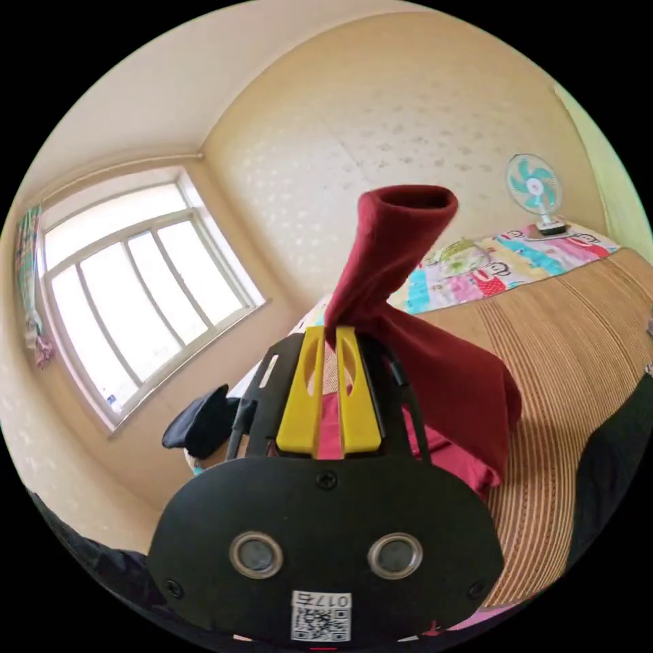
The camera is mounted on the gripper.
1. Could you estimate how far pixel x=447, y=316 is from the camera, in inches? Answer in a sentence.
From where the picture was taken, pixel x=447, y=316 is about 24.9 inches away.
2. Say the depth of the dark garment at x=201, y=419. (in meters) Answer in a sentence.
From the viewpoint of this photo, the dark garment at x=201, y=419 is 0.615 meters away.
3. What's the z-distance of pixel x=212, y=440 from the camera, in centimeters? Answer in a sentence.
In camera coordinates, pixel x=212, y=440 has a depth of 61.7 centimeters.
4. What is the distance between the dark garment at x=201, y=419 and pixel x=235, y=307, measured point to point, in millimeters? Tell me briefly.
Straight-line distance, the dark garment at x=201, y=419 to pixel x=235, y=307: 1534 millimeters.
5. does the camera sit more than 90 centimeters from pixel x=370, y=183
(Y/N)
Y.
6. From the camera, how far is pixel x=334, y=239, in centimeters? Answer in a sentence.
From the viewpoint of this photo, pixel x=334, y=239 is 156.3 centimeters away.
